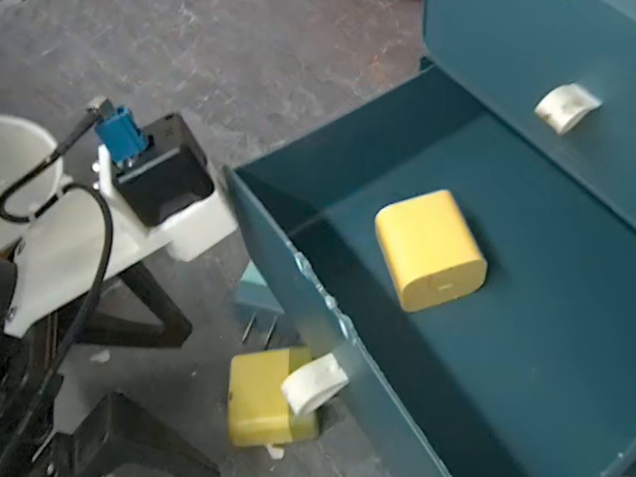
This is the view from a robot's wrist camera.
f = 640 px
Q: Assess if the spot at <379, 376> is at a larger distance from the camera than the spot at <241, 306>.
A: no
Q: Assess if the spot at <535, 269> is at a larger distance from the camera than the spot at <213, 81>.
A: no
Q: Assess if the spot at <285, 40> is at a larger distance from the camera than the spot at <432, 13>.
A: yes
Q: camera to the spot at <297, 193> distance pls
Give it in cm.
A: roughly 33cm
